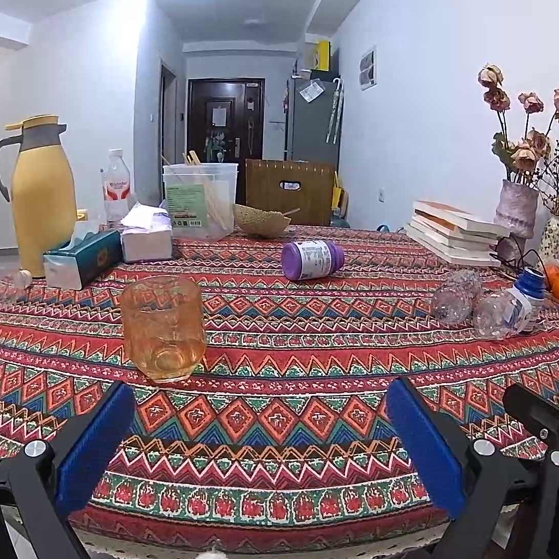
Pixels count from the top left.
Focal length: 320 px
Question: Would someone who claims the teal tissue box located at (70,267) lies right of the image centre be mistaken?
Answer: yes

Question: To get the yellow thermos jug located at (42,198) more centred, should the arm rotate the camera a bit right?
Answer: no

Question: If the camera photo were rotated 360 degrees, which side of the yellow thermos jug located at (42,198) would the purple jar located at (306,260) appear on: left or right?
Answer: right

